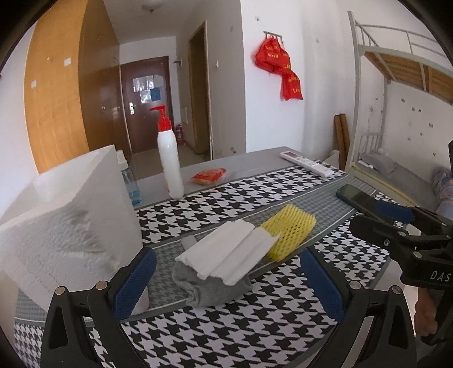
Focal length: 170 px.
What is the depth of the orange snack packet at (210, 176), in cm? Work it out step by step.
True size: about 7.8 cm
Opposite edges: (191, 180), (224, 174)
Size in the image = sqrt((224 - 191)^2 + (180 - 174)^2) = 34 px
Distance from the camera = focal length * true size / size in the image = 170 * 7.8 / 34 = 39.0 cm
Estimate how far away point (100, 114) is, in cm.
124.6
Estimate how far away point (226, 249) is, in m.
0.189
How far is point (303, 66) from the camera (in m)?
1.195
